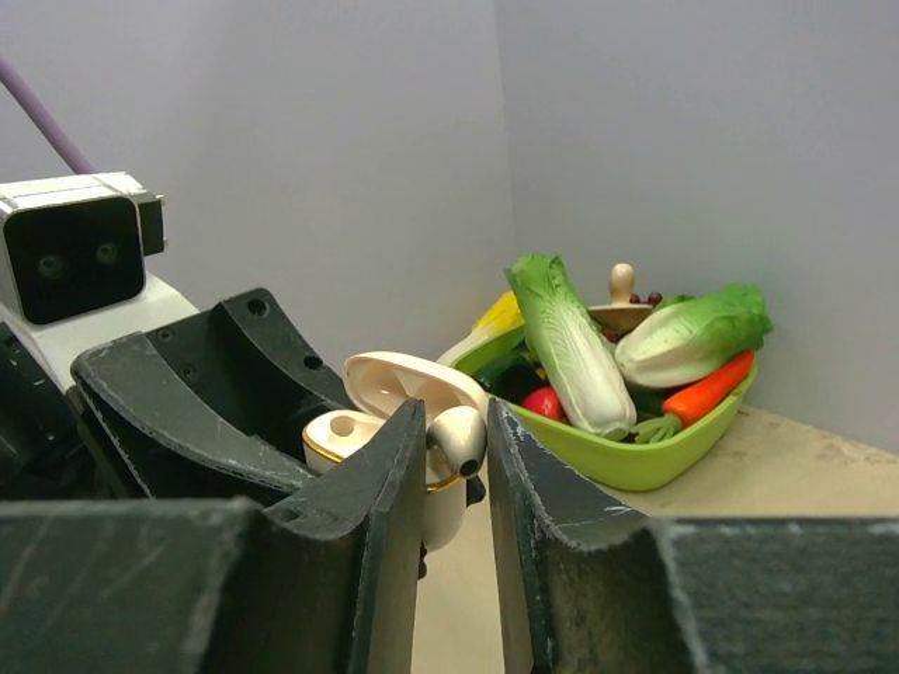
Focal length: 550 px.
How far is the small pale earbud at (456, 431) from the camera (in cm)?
14.2
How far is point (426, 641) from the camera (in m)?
0.48
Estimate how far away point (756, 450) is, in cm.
64.0
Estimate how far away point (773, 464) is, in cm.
61.6
